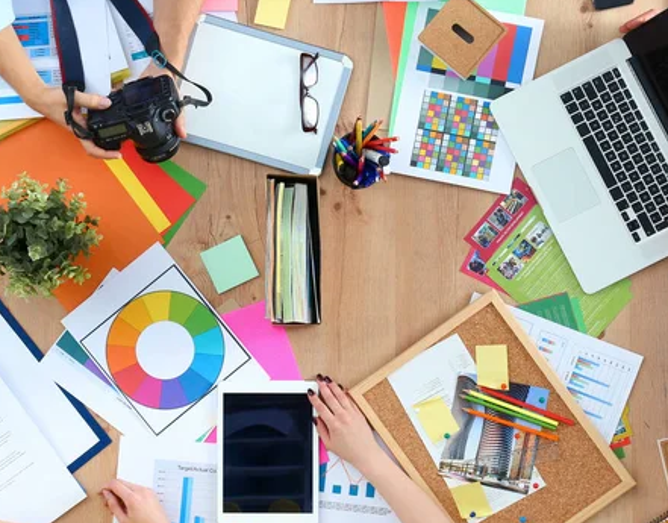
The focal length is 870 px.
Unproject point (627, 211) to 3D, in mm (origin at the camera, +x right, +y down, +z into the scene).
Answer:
(504, -86, 1508)

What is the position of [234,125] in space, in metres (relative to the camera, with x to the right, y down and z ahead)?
(-0.18, -0.24, 1.54)

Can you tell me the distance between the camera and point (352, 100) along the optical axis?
1.55 meters

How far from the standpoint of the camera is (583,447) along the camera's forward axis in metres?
1.49

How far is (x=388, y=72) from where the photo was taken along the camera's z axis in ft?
5.10

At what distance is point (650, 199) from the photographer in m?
1.50

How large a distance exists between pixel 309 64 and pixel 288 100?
7cm

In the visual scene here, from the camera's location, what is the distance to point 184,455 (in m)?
1.53

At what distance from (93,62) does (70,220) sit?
1.05 ft

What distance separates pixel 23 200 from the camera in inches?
54.7

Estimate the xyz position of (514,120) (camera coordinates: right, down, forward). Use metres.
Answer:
(0.32, -0.25, 1.54)

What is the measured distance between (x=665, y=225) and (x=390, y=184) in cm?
48

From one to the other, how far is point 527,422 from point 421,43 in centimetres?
69

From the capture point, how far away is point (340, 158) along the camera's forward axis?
1.51 metres

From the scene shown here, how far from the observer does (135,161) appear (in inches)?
61.0

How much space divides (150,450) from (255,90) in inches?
26.2

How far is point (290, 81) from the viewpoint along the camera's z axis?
154 centimetres

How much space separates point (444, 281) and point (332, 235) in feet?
0.70
